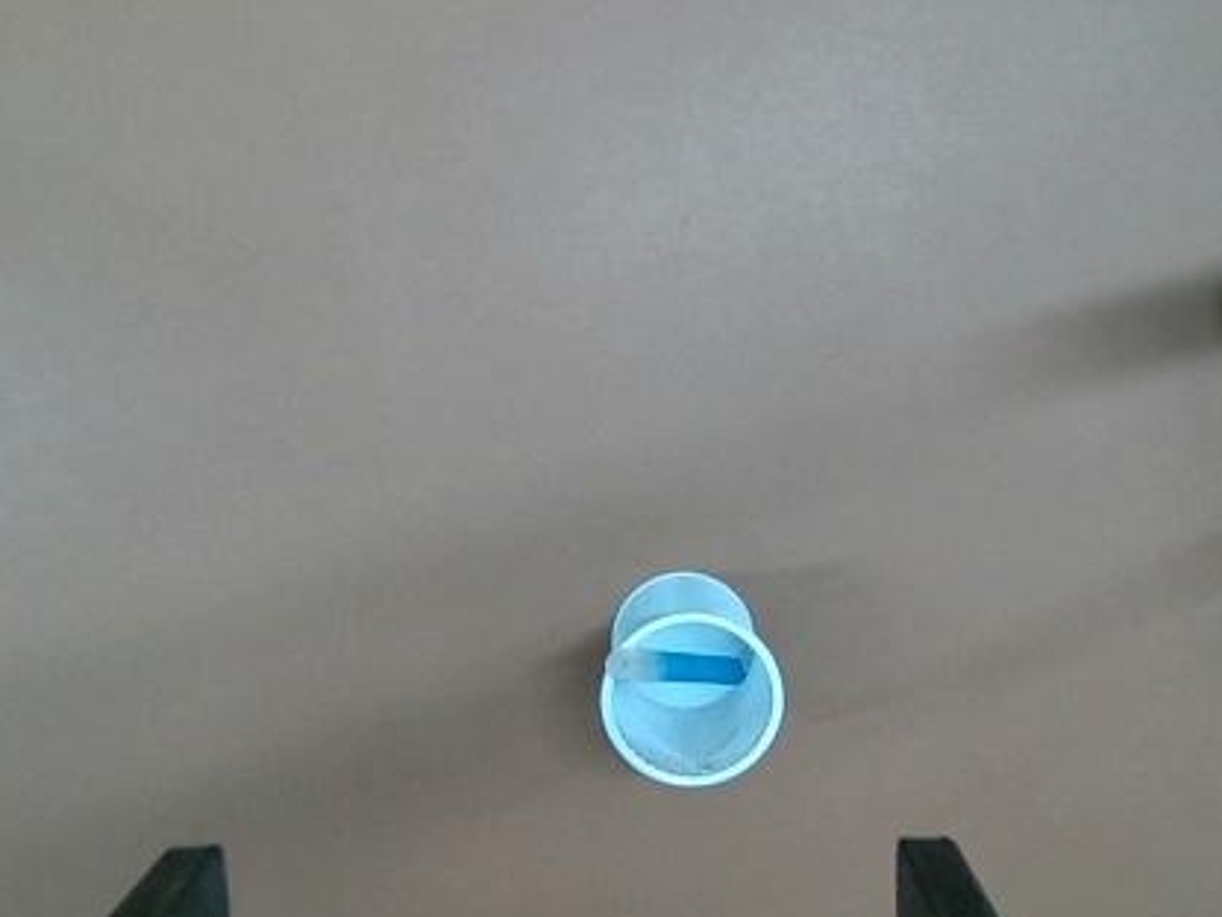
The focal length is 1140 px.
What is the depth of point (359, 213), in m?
0.636
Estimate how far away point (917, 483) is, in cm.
65.2
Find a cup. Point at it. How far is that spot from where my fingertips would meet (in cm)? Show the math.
Where the fingertips would meet: pixel (563, 862), depth ≈ 16.4 cm
Cup: pixel (685, 736), depth ≈ 61.8 cm
Forward = object depth - fingertip depth = 61.8 - 16.4 = 45.4 cm
Right of the fingertips ≈ 3.6 cm
Down from the fingertips ≈ 9.6 cm
Distance = √(forward² + right² + down²) = √(45.4² + 3.6² + 9.6²) = 46.5 cm
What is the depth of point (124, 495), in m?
0.654
